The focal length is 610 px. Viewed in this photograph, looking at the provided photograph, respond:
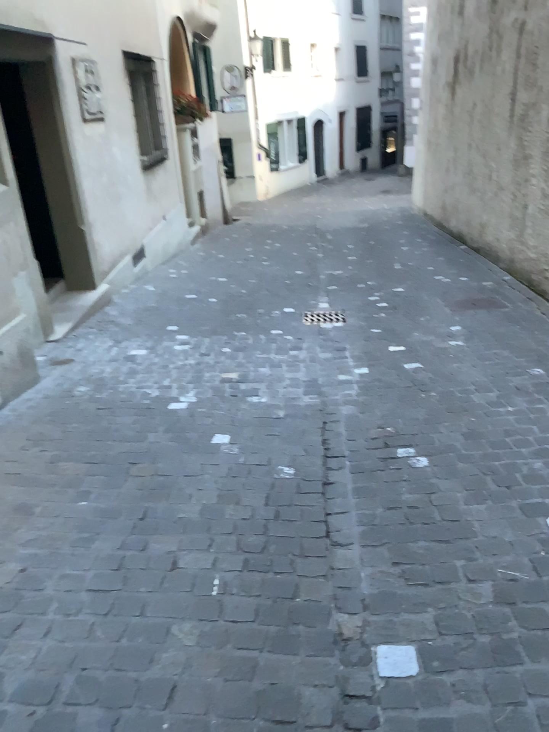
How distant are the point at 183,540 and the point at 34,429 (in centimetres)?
136

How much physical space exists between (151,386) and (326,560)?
1976 millimetres

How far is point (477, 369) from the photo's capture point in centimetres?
378

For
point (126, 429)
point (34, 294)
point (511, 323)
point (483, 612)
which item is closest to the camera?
point (483, 612)

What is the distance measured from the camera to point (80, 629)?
174 cm

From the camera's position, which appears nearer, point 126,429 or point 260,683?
point 260,683

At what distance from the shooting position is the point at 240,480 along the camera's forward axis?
2580mm

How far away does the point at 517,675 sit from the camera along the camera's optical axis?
1.52 metres

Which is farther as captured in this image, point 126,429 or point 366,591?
point 126,429

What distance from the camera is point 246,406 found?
336 cm

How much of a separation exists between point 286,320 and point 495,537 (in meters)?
2.97

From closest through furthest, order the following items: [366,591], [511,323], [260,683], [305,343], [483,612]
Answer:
[260,683], [483,612], [366,591], [305,343], [511,323]

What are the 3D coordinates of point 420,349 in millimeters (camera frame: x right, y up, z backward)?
(1013, 63, -4184)

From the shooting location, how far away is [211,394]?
11.6ft

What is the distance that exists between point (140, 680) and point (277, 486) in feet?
3.56

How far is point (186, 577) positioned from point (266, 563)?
27 cm

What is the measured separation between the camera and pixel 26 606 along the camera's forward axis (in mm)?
1839

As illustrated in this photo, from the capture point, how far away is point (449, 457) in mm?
2645

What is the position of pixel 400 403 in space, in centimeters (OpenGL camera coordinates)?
(69, -24, -328)

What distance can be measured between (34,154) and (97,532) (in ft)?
12.1

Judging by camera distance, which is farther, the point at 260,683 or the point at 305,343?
the point at 305,343

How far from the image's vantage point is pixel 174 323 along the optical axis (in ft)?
15.8

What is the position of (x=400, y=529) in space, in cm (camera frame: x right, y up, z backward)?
(45, -61, -217)
